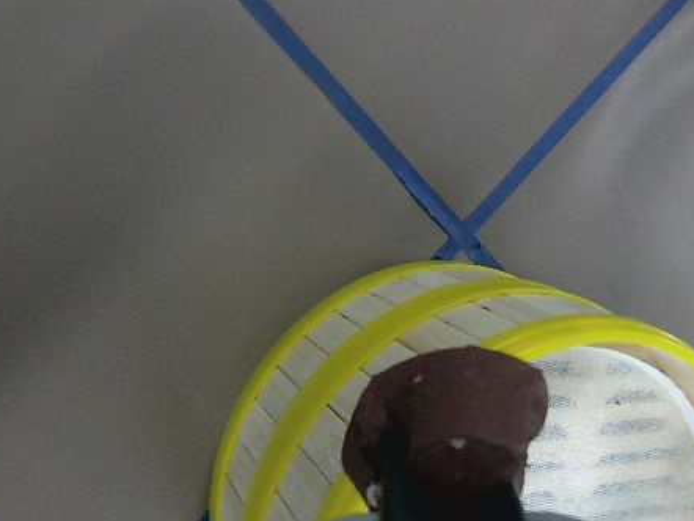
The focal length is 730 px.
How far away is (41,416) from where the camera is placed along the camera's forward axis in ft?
1.026

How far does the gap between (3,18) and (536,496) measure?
28.8 centimetres

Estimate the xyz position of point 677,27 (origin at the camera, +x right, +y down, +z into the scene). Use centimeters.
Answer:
(19.4, -13.7, 41.0)

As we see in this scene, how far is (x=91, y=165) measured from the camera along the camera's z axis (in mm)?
304

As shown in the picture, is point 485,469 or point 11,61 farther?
point 11,61

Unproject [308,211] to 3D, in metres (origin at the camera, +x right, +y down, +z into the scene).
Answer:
(-0.018, -0.023, 0.343)

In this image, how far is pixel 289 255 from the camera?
0.343 metres

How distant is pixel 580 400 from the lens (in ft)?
1.011

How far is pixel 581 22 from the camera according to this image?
1.261ft

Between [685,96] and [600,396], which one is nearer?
[600,396]

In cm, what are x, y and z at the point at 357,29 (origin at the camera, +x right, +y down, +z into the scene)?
(0.5, -10.9, 33.7)

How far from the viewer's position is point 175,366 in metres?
0.331

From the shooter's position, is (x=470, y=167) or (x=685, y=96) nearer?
(x=470, y=167)

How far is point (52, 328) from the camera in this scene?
1.012 feet

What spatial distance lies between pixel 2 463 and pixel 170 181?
13.4 centimetres

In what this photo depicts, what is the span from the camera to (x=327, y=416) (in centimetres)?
27.0

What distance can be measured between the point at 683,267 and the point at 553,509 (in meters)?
0.203

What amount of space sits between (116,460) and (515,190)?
0.771 feet

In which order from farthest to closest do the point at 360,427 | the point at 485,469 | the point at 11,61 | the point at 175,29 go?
the point at 175,29, the point at 11,61, the point at 360,427, the point at 485,469

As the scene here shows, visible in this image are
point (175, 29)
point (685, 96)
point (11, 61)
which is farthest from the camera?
point (685, 96)

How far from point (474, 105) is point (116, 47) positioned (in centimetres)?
17.4

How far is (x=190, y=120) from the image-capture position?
0.316 metres

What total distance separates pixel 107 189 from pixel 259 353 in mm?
102
